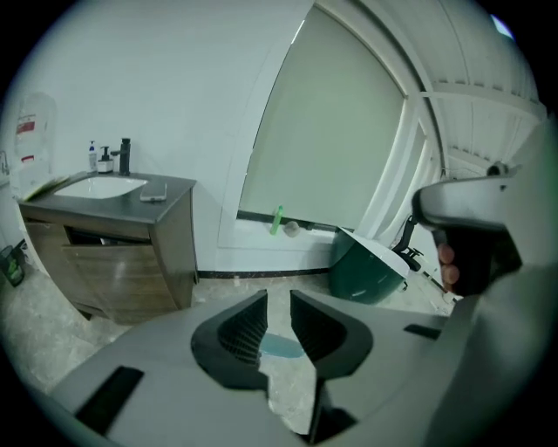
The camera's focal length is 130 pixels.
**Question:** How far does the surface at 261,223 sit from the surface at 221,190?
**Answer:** approx 53.3 cm

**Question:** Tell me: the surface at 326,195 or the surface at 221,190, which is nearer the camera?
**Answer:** the surface at 221,190

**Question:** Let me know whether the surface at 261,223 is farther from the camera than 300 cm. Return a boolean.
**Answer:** False

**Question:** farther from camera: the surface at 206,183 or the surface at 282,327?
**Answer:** That's the surface at 282,327.

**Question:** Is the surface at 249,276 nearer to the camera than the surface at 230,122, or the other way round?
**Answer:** The surface at 230,122, I think.

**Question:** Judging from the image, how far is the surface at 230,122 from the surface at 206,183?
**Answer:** 35.7 cm

